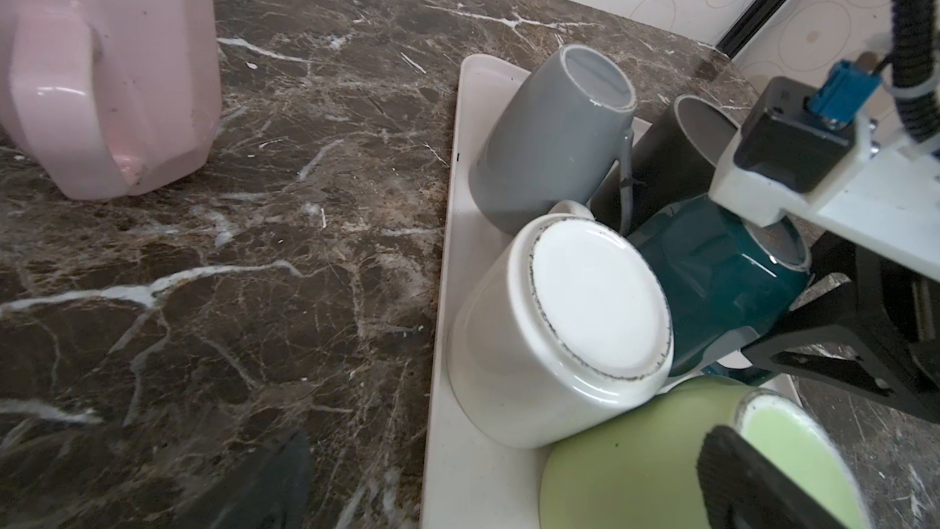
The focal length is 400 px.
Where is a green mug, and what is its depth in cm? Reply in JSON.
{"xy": [624, 525], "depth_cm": 14.8}
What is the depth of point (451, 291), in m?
0.23
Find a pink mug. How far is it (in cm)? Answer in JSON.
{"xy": [76, 43], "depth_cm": 11.2}
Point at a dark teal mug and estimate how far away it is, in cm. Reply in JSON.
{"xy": [732, 269], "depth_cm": 19.2}
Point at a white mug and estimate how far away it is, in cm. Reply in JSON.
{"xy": [561, 339], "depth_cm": 14.6}
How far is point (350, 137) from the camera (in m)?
0.27
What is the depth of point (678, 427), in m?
0.15
